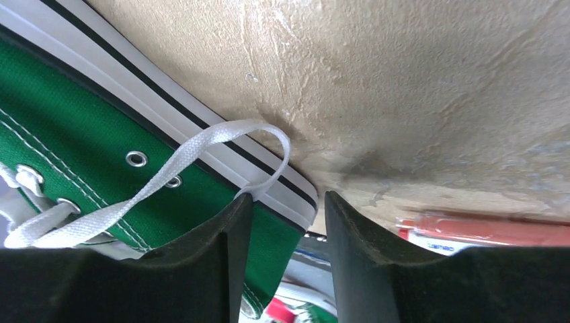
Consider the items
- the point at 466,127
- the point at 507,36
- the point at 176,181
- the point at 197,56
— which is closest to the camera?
the point at 507,36

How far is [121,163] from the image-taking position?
13.0 cm

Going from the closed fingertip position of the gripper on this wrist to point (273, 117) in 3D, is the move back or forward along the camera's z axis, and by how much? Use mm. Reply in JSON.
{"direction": "back", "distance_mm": 25}

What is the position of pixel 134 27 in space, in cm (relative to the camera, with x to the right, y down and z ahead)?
(-5.9, -5.2, 10.8)

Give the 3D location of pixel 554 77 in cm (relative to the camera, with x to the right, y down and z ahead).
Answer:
(6.0, -2.0, 6.6)

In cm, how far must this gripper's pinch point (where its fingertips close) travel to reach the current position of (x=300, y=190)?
1.3

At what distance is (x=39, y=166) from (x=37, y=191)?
0.047ft

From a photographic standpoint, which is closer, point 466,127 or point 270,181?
point 466,127

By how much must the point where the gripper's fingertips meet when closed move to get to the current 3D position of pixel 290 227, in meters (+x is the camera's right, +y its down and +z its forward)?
(0.001, 0.018, 0.013)

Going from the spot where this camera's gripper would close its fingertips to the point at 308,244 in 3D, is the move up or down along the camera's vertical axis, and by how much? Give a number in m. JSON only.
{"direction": "down", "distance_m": 0.061}

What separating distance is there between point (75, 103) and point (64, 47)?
21mm

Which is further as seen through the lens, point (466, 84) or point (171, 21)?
point (171, 21)

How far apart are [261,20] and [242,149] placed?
71 millimetres

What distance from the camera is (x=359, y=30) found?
2.94 inches

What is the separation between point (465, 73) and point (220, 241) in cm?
8.1

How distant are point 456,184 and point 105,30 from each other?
15.0cm

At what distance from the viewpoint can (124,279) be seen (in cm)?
4.2

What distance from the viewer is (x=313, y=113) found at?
112 mm

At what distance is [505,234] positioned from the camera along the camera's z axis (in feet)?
0.395

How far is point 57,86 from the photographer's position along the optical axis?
0.114 m

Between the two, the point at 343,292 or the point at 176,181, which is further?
the point at 176,181

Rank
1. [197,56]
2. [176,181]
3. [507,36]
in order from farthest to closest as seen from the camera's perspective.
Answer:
[176,181], [197,56], [507,36]

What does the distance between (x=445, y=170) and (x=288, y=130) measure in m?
0.066

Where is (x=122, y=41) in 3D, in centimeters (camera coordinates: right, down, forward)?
(-6.8, -5.0, 11.7)

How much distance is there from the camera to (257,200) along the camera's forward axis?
5.96 inches

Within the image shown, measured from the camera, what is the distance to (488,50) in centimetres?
6.7

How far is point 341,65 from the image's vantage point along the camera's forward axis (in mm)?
87
